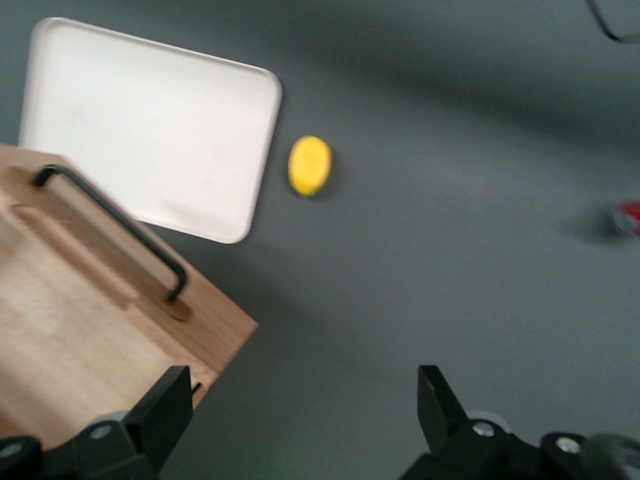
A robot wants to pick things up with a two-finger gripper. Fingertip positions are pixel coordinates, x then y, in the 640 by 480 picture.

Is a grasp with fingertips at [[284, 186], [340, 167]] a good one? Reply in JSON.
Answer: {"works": true}

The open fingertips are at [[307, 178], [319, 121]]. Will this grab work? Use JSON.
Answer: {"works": false, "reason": "finger_hits_object"}

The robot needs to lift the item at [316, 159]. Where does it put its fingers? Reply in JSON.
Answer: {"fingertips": [[287, 162], [334, 171]]}

